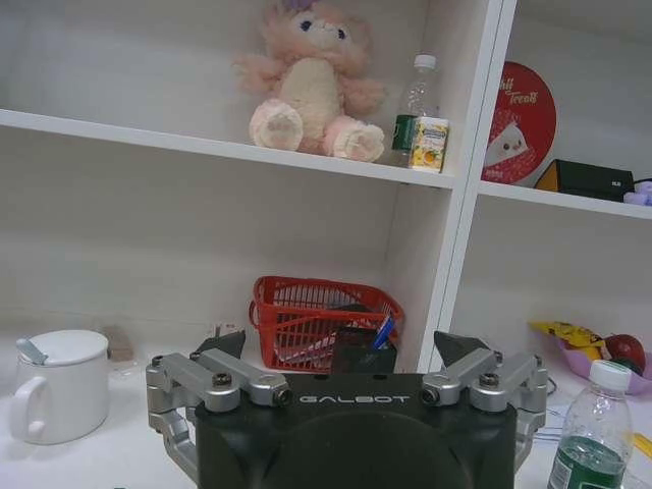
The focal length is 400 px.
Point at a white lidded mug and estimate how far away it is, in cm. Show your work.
Location: (57, 382)
Edge pixels: (58, 444), (61, 330)
Size in the image = √((61 - 58)² + (444 - 330)²) = 114 px
Real size ≈ 12.6 cm
Distance = focal length × real size / size in the image = 400 × 12.6 / 114 = 44.2 cm
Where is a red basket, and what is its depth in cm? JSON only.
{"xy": [324, 321], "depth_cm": 63.1}
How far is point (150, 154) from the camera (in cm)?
72.1
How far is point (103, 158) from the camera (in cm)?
71.3
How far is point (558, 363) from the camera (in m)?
0.854
